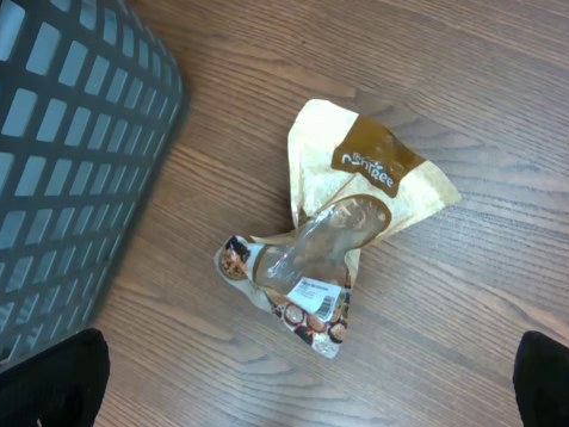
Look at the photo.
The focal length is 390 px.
**Relative to the gripper's current aim, how far over and up or down is the grey basket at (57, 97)?**
Left by 15.4 cm and up by 3.4 cm

**7 cm forward along the gripper axis — would that still leave it short of the grey basket?**
Yes

**Need the left-right offset of the brown snack bag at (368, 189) wrt the fingertips.**
Right by 5.1 cm

**how much further does the gripper need to advance to be level with the brown snack bag**
23.3 cm

